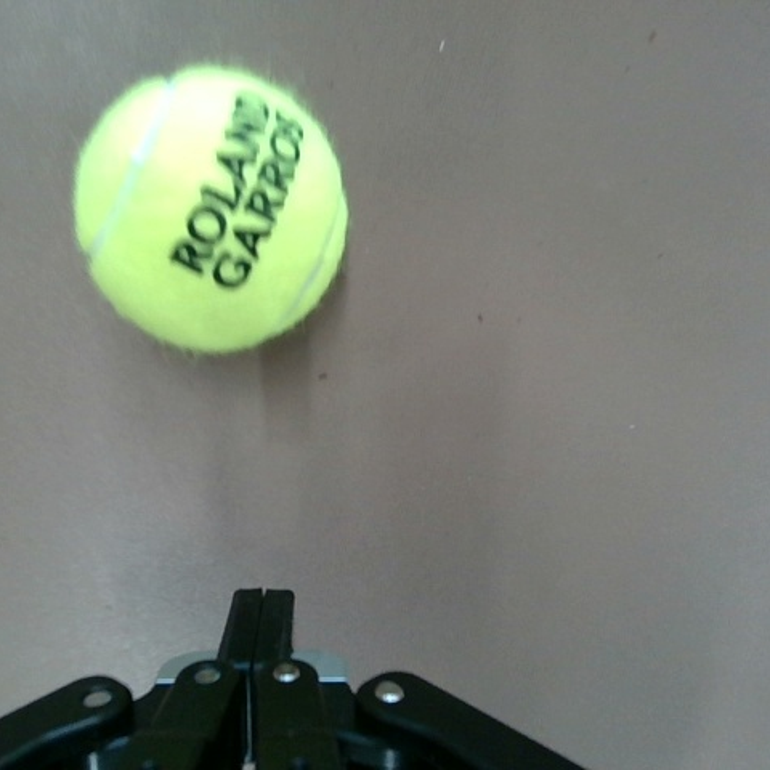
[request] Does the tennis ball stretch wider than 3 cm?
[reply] Yes.
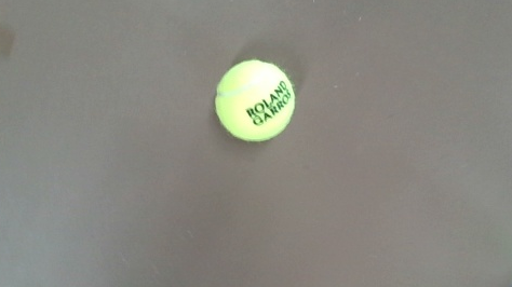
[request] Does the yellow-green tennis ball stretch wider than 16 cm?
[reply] No.
